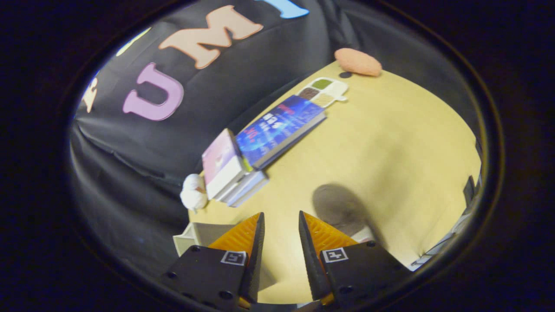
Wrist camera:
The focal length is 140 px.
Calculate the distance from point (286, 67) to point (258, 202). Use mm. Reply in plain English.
About 692 mm.

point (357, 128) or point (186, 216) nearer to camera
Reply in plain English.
Closer: point (357, 128)

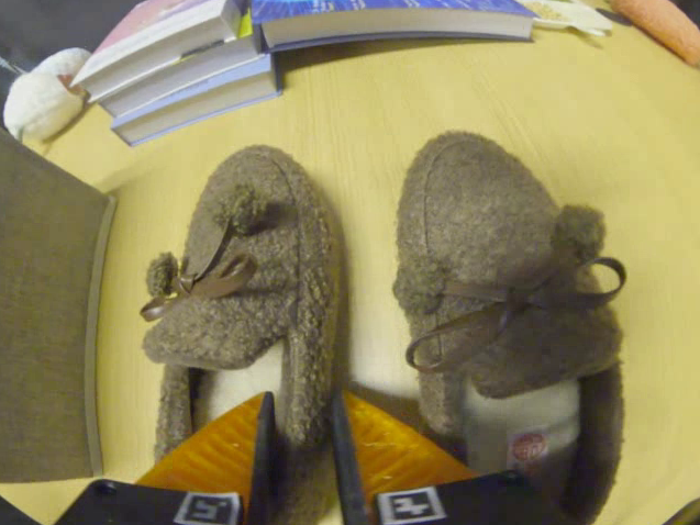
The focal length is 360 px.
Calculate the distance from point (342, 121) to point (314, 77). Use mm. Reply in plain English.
About 71 mm.

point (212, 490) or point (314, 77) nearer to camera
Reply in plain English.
Closer: point (212, 490)

